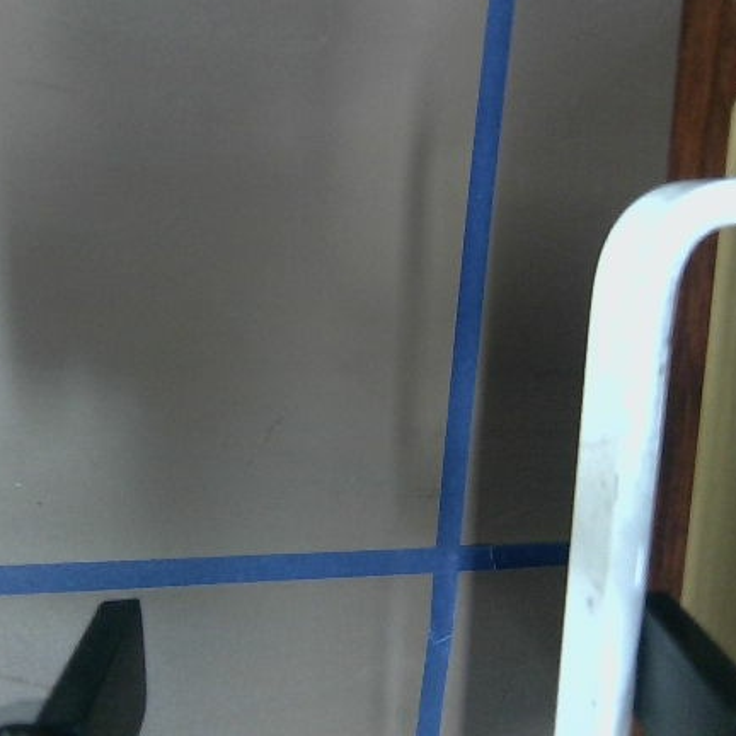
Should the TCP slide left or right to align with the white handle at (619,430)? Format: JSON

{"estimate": "right"}

